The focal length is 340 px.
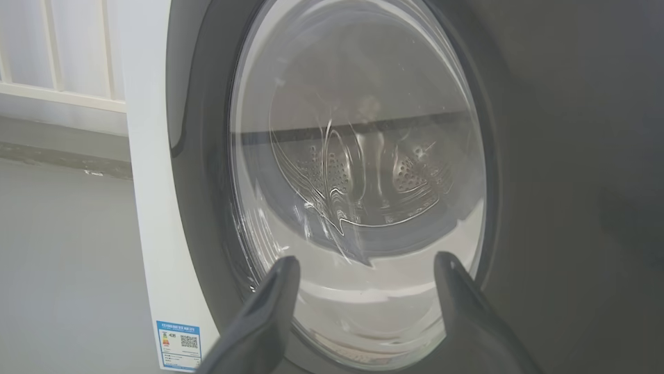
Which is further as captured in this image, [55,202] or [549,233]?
[55,202]

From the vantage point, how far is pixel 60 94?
120.7cm

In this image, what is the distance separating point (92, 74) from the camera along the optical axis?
3.834 feet

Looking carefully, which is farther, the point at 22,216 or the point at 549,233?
the point at 22,216

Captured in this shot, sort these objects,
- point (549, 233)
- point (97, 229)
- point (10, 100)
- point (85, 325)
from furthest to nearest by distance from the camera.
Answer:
point (10, 100) → point (97, 229) → point (85, 325) → point (549, 233)

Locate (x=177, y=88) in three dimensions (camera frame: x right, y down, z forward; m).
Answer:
(-0.150, -0.096, 0.358)

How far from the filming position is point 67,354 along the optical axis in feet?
2.015

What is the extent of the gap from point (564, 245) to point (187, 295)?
1.677ft

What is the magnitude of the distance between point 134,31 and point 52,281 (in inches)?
26.43

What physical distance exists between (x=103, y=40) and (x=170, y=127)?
38.31 inches

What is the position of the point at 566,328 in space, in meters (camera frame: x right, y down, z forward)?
(0.084, 0.051, 0.110)

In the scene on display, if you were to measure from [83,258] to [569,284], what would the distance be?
101.0cm

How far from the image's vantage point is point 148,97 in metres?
0.396

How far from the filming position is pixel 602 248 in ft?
0.334

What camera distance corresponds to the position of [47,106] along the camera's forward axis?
50.55 inches

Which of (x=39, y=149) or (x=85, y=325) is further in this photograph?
(x=39, y=149)

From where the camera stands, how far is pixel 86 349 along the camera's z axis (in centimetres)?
62.9

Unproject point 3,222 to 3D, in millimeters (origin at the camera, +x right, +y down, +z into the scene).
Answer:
(-838, 90, 938)

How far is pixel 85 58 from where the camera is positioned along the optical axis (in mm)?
1145

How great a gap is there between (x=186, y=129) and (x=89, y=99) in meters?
1.082

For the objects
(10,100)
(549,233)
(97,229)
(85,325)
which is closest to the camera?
(549,233)

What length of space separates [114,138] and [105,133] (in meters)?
0.032

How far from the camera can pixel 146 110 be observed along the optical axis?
0.404 m
